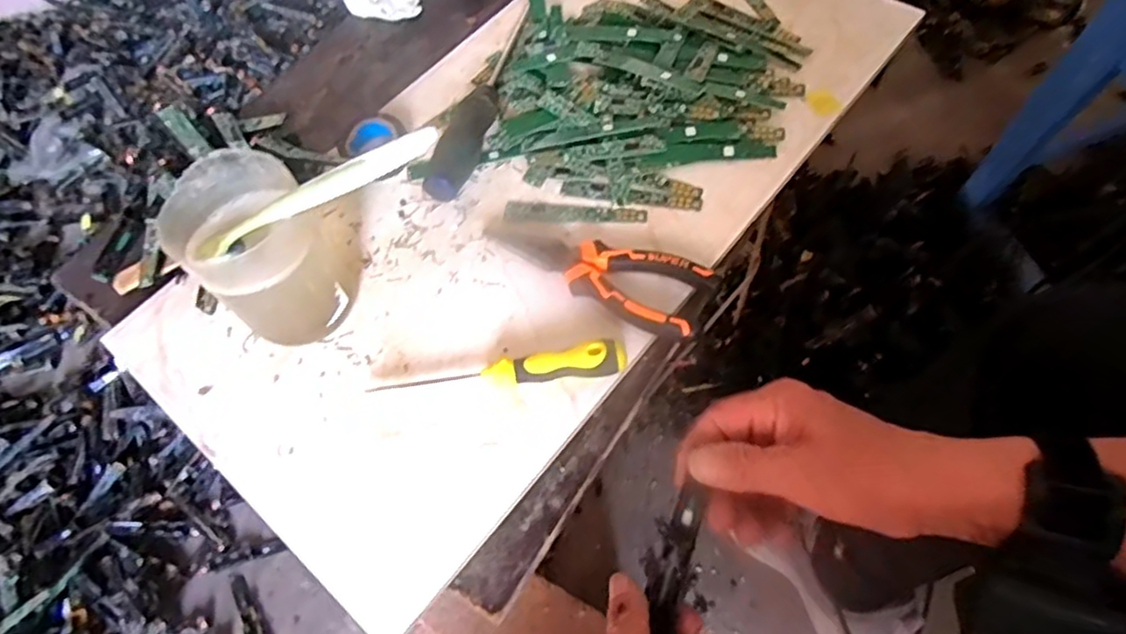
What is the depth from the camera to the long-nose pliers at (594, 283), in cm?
42.4
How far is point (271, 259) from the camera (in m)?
0.36
